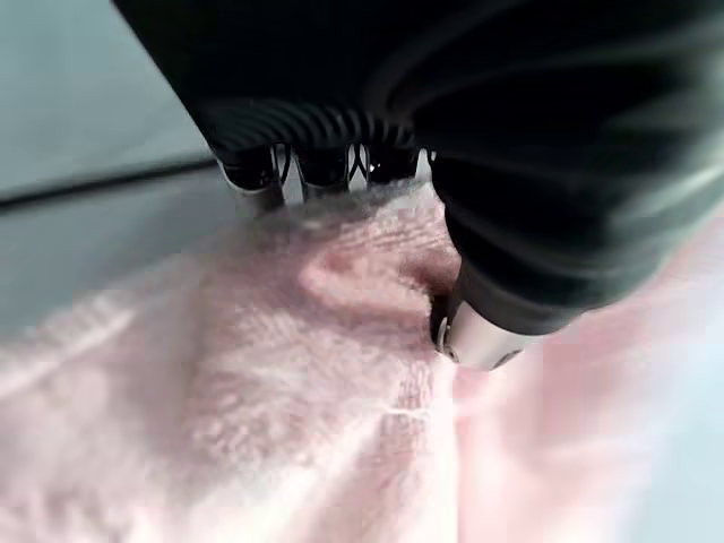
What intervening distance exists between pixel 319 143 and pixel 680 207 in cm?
7.1

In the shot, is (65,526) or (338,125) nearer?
(338,125)

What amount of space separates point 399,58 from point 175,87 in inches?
2.04

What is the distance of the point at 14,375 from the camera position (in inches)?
5.15

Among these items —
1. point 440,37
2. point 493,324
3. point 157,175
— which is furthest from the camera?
point 157,175

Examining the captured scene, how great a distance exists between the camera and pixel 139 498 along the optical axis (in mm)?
126

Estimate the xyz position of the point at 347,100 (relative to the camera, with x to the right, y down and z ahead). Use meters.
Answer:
(-0.004, -0.035, 0.064)

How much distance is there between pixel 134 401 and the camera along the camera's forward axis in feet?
0.449

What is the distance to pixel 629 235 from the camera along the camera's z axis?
5.4 cm

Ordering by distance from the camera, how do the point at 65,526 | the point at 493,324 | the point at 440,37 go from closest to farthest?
the point at 440,37 → the point at 493,324 → the point at 65,526

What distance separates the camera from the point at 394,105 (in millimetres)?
63

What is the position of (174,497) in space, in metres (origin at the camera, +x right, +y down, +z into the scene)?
(-0.070, 0.073, 0.127)

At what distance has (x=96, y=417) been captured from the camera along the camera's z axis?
13.1 cm

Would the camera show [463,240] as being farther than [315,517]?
No

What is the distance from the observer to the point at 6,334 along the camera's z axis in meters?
0.182

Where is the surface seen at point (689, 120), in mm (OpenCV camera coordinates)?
(36, -19, 39)

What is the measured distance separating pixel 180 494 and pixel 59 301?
0.130 metres

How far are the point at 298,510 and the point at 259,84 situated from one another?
141mm

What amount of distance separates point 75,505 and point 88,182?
0.456ft

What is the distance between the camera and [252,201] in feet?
0.442

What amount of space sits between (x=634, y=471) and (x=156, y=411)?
27.5 centimetres

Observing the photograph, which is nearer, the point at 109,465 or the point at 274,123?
the point at 274,123

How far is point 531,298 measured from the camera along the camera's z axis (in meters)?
0.072
